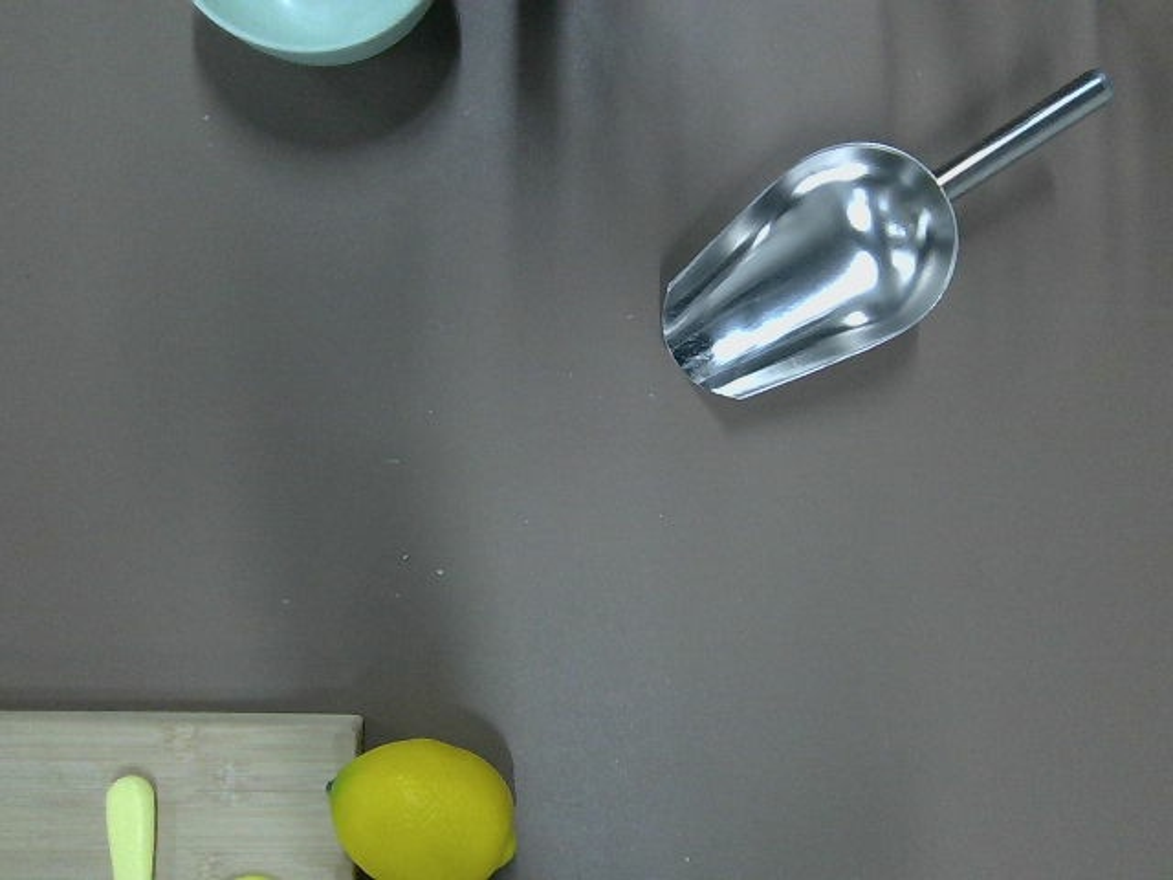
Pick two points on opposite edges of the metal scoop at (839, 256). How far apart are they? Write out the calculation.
Actual size: about 23.8 cm
Opposite edges: (685, 372), (1084, 73)
Apparent size = sqrt((1084 - 685)^2 + (372 - 73)^2) = 499 px
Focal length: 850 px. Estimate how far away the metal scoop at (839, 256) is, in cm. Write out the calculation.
Distance = focal length * actual size / apparent size = 850 * 23.8 / 499 = 40.5 cm
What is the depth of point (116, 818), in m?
0.407
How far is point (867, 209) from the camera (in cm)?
41.7
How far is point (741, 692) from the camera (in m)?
0.443
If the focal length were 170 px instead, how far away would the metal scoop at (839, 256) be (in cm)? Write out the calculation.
Distance = focal length * actual size / apparent size = 170 * 23.8 / 499 = 8.1 cm
